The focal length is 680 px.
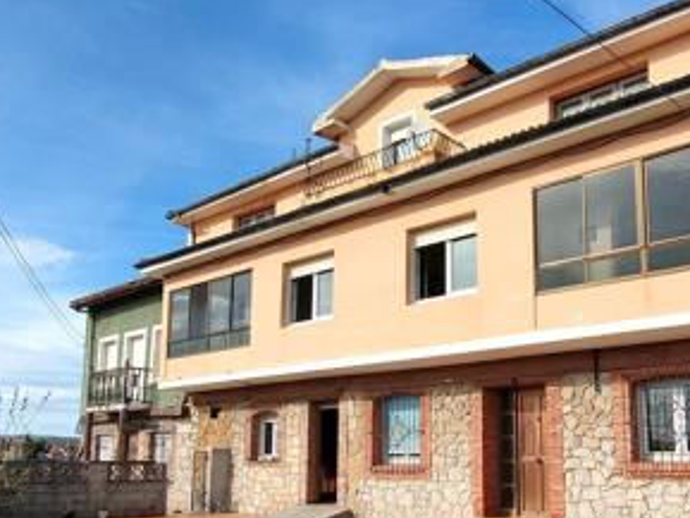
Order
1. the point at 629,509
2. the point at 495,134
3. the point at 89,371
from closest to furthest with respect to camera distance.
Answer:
the point at 629,509, the point at 495,134, the point at 89,371

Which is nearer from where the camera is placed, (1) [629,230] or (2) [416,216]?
(1) [629,230]

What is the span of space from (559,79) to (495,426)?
20.9 feet

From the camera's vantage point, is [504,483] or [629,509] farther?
[504,483]

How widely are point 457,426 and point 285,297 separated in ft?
17.4

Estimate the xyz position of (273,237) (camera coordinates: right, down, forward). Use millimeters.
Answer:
(-1577, -396, 15776)

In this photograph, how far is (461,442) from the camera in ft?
38.9

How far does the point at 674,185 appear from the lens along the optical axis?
9484 mm

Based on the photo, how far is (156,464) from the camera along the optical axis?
59.6ft

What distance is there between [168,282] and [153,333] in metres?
4.36

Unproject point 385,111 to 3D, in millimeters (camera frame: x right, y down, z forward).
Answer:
(1008, -3351, 16537)

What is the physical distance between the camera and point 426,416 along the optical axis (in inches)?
493

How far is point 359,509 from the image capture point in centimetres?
1322

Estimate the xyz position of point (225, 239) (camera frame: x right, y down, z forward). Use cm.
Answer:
(-280, -35, 1668)

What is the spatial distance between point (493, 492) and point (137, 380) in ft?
46.4

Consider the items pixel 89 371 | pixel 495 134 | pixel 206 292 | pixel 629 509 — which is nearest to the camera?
pixel 629 509

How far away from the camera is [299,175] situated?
17.7 metres

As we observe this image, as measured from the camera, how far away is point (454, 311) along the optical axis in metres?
11.8

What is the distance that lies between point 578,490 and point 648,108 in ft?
18.8

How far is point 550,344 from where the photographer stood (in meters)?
10.5

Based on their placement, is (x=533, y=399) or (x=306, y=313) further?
(x=306, y=313)

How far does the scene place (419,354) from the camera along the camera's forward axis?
1200 centimetres

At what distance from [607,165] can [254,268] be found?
8.73 m
